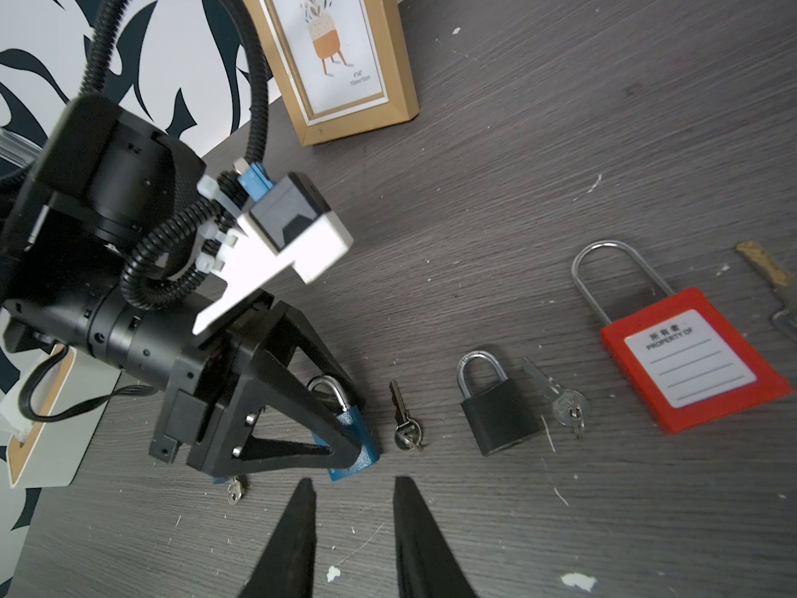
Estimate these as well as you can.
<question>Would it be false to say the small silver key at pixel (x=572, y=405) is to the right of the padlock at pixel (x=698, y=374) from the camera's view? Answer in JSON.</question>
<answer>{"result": "yes"}</answer>
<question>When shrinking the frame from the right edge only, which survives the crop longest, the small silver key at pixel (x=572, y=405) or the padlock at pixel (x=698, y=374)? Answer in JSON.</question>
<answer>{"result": "the small silver key"}</answer>
